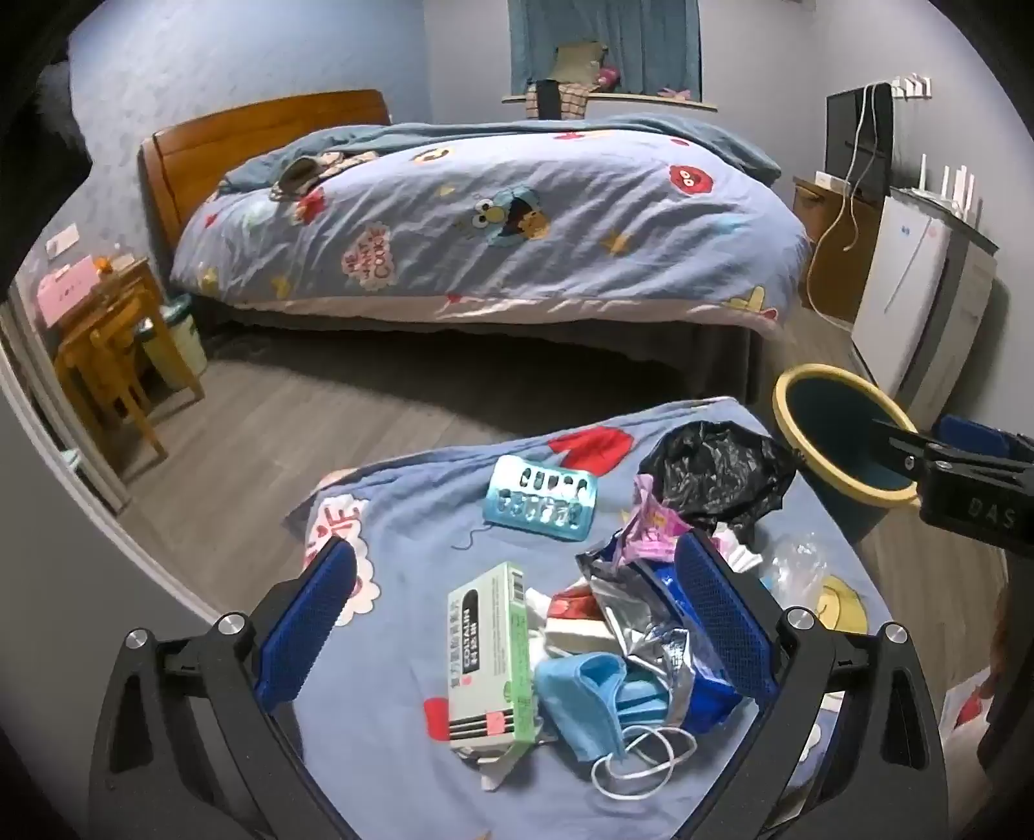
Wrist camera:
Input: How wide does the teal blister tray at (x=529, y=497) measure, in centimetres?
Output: 6.5 centimetres
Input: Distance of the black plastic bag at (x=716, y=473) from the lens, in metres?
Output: 0.325 metres
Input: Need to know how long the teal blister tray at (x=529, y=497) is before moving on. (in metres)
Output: 0.099 metres
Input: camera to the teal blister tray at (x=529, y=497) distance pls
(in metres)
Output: 0.362 metres
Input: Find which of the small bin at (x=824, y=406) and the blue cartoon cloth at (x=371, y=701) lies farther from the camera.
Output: the small bin
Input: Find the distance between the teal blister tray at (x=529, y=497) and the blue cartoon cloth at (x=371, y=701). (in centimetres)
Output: 22.6 centimetres
